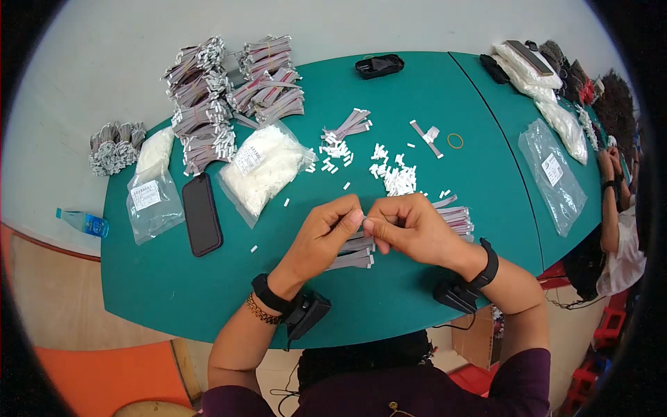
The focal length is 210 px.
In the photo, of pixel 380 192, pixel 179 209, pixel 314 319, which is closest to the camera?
pixel 314 319

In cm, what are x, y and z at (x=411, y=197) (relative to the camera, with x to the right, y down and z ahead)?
(8.9, -0.5, 21.0)

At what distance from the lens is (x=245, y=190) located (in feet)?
1.08

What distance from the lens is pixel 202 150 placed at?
13.93 inches

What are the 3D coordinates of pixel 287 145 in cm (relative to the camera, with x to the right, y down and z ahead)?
(-6.7, -10.0, 36.2)

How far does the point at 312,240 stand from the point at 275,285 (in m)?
0.07

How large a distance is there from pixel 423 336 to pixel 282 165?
0.49 m

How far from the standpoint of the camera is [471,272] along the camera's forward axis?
19.5cm

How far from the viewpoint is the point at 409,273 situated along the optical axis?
28.4 centimetres

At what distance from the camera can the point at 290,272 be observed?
0.742 ft

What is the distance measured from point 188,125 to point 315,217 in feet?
1.09

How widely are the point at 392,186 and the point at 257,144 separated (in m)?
0.24

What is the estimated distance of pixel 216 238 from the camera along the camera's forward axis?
1.125ft

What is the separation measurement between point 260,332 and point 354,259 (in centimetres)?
16.9

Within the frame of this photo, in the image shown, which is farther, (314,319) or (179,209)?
(179,209)

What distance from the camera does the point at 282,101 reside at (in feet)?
1.23

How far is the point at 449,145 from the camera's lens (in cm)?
33.9

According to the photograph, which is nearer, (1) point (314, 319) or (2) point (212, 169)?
(1) point (314, 319)

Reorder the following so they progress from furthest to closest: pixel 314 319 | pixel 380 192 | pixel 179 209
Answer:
pixel 179 209
pixel 380 192
pixel 314 319

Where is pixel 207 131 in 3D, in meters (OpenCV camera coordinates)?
(-0.248, -0.150, 0.380)

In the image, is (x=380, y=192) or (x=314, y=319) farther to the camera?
(x=380, y=192)

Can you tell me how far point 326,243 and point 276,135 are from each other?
24.3 cm

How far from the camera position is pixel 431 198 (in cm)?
31.6
